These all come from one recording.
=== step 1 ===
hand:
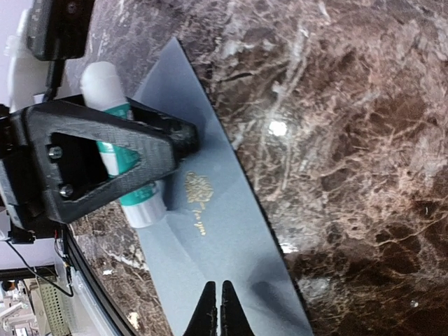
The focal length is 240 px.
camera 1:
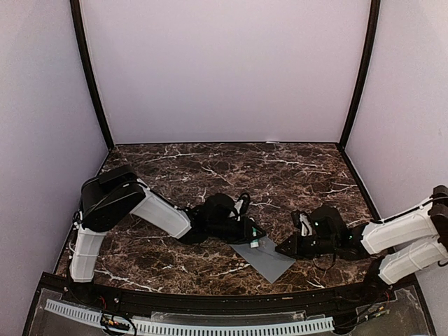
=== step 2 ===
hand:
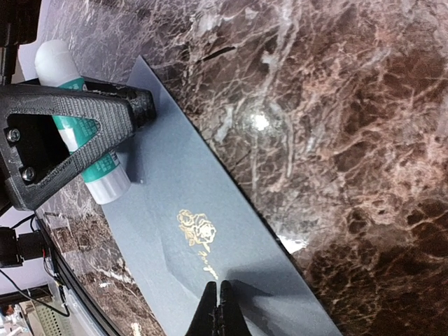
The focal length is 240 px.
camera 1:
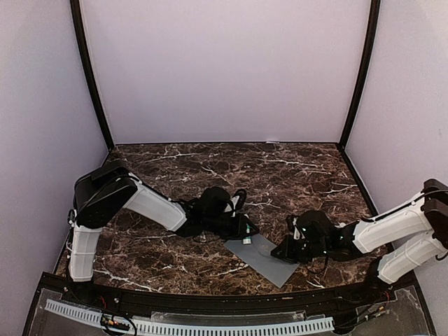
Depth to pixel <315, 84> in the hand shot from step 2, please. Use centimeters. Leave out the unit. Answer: 6.9
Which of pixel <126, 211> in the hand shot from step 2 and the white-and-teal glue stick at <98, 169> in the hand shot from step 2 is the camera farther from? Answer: pixel <126, 211> in the hand shot from step 2
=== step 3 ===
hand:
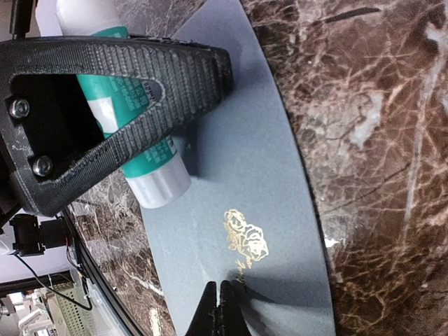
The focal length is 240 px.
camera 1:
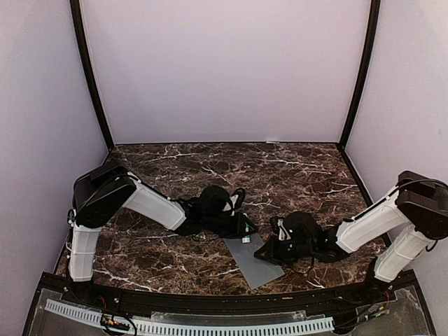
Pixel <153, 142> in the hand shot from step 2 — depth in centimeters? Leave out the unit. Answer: 12.3
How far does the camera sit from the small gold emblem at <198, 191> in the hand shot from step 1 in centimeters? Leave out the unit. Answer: 12.9
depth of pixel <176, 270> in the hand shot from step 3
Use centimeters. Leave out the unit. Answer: 12.6
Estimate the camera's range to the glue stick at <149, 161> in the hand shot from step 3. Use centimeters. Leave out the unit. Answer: 8.0
